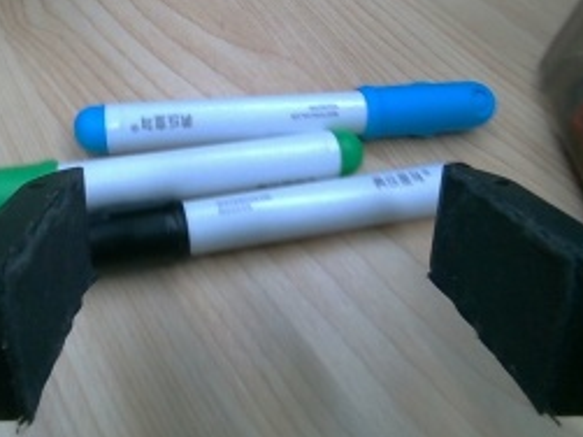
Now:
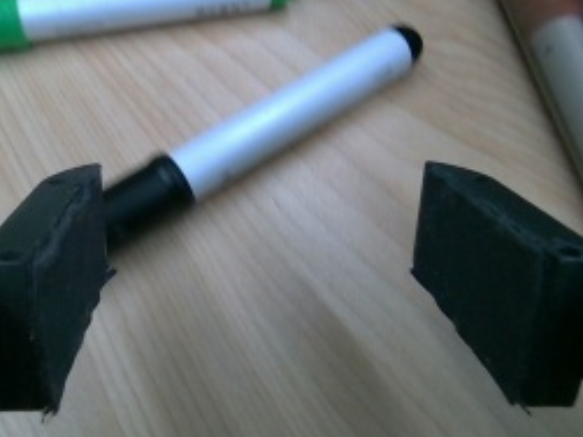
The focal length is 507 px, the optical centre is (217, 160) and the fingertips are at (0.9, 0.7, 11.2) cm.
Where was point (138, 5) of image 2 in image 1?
[193, 183]
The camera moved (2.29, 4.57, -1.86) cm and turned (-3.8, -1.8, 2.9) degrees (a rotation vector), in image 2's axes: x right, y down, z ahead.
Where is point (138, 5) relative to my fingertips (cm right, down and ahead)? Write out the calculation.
Match in image 1: (193, 183)
Lens distortion: small
With the camera's turn undone = (193, 183) rotated by (3.8, 1.8, -2.9) degrees = (209, 150)
Parallax in y = 150 − 5 = 145 px
Pixels from centre = 150 − 160 = -10 px
Depth = (focal length × move down − pixels from centre × move ahead) ÷ parallax = (507 × 4.57 − (-10) × (-1.86)) ÷ 145 = (2316.99 − 18.6) ÷ 145 = 2298.39 ÷ 145 = 15.9 cm
Right of the camera = (x − centre x) × depth ÷ focal length = (138 − 217) × 15.9 ÷ 507 = -2.5 cm
Down from the camera = (y − centre y) × depth ÷ focal length = (5 − 160) × 15.9 ÷ 507 = -4.9 cm
Offset = (right, down, depth) − fingertips = (-2.5, -4.9, 15.9) − (0.9, 0.7, 11.2) = (-3.4, -5.6, 4.7) cm
If I closed now, would that point be between the fingertips? no
